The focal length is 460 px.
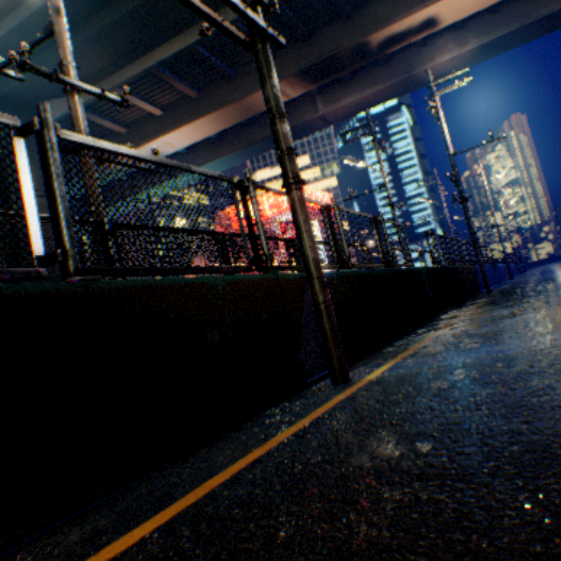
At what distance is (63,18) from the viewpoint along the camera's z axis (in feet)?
24.3

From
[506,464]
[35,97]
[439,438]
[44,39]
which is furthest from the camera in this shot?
[35,97]

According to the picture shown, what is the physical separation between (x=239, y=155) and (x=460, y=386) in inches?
1186

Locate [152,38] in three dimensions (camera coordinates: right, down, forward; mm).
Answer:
(-5056, -9870, 19358)

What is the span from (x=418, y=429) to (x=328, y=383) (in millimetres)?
2671

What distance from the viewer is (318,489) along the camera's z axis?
2102 mm

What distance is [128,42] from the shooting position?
60.5ft

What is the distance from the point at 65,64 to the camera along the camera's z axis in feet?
23.9

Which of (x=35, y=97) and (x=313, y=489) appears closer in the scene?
(x=313, y=489)

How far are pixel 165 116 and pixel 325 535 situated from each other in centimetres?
2768

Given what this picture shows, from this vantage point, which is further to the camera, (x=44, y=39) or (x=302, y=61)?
(x=302, y=61)

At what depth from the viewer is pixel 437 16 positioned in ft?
64.9

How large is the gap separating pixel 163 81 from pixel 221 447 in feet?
79.8

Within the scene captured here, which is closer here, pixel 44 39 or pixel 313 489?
pixel 313 489

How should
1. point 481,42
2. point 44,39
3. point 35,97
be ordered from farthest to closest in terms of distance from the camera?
point 481,42 > point 35,97 > point 44,39

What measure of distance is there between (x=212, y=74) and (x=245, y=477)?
81.2ft

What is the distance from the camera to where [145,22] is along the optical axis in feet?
57.2

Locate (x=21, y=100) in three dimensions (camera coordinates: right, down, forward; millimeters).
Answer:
(-10881, -7695, 21090)

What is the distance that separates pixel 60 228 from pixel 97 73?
816 inches

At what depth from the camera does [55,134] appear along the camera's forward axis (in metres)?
3.46

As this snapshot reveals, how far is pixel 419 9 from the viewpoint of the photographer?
1930 cm

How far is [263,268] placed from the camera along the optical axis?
5.70 metres

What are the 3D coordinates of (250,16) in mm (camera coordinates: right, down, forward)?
(-291, -2762, 4839)
